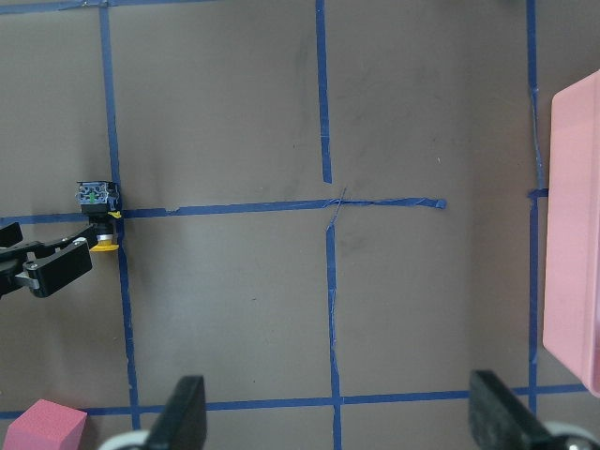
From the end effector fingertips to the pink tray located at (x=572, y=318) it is 395 millimeters.
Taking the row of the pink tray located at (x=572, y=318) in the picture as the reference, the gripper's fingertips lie below it.
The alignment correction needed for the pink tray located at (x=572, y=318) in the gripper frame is 265 millimeters right and 67 millimeters down.
